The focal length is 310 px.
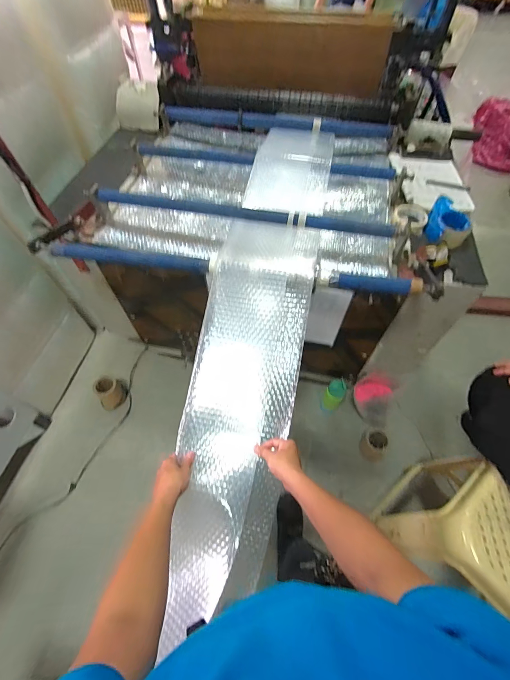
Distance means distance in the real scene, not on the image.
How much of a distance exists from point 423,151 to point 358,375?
871mm

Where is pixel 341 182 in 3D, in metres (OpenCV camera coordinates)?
(0.288, -0.528, 1.039)

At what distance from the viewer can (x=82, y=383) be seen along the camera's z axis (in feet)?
4.94

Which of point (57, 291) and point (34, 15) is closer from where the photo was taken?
point (34, 15)

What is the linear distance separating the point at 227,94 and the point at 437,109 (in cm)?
83.4

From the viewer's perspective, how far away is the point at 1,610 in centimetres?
108.1

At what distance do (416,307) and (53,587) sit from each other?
1536 mm

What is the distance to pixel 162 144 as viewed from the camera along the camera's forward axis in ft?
3.88

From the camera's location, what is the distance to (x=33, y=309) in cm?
125.4

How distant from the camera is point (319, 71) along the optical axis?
1086mm

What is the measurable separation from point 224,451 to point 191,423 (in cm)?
9.1

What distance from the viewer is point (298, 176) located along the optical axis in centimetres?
91.3

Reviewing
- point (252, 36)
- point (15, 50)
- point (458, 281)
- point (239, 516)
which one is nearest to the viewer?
point (239, 516)

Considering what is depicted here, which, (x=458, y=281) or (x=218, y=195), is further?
(x=218, y=195)

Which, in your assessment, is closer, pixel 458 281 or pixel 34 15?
pixel 458 281

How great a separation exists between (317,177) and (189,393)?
2.328ft

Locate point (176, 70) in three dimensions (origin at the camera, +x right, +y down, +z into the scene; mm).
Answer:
(-299, -1027, 1180)

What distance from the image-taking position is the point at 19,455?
4.332ft

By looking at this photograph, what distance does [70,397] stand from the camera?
1480 mm

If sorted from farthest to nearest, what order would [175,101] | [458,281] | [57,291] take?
[57,291], [175,101], [458,281]

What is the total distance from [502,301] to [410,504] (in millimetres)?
1484

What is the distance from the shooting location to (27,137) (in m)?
1.00

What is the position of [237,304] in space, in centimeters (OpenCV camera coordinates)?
(-4.0, -8.1, 70.2)
